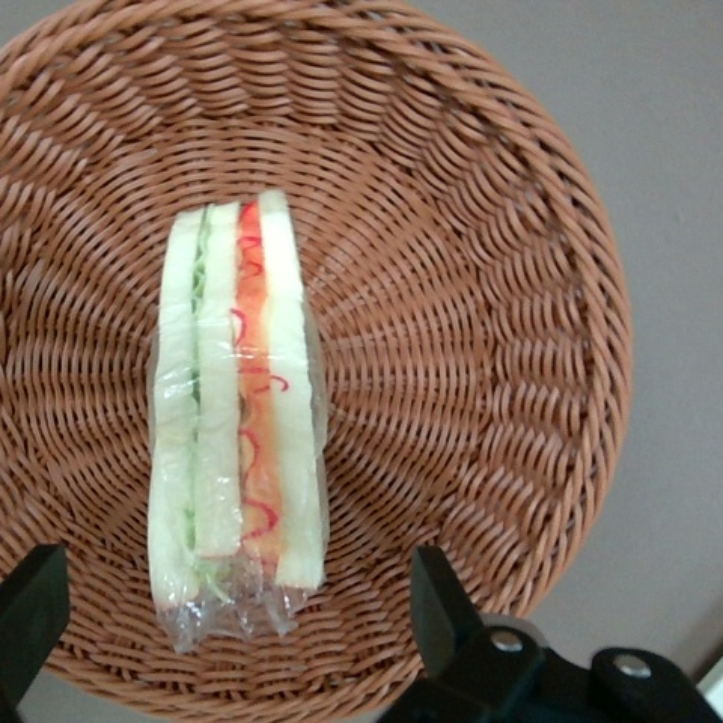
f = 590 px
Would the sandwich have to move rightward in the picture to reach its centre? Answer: yes
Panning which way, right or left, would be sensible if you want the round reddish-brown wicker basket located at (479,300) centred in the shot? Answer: right
